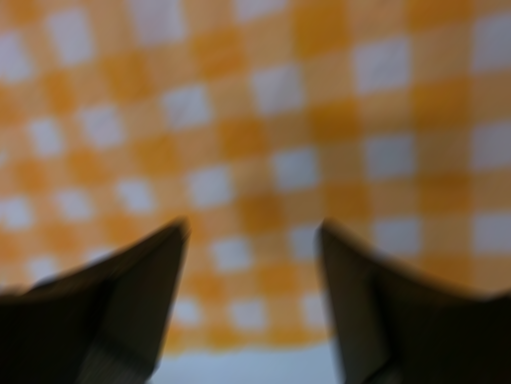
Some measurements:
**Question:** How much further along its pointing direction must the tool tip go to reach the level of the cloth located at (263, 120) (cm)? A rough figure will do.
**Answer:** Estimated 6 centimetres.

